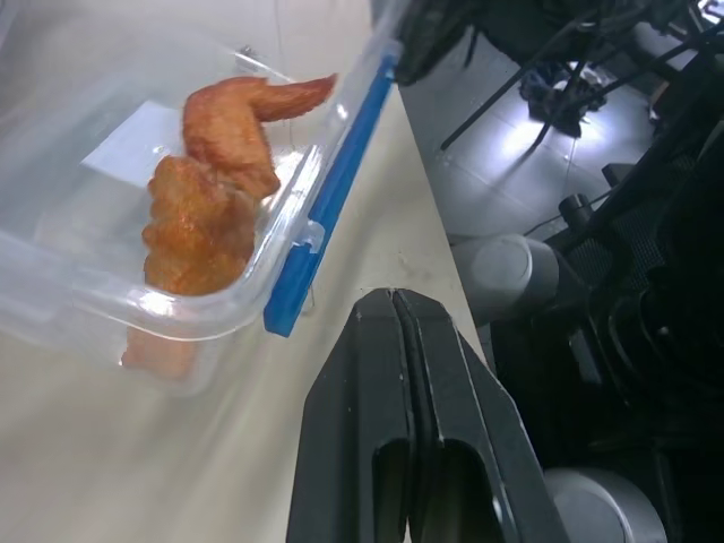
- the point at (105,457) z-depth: 5.9 in
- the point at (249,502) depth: 6.1 in
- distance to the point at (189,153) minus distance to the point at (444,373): 4.6 in
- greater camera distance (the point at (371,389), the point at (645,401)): the point at (645,401)
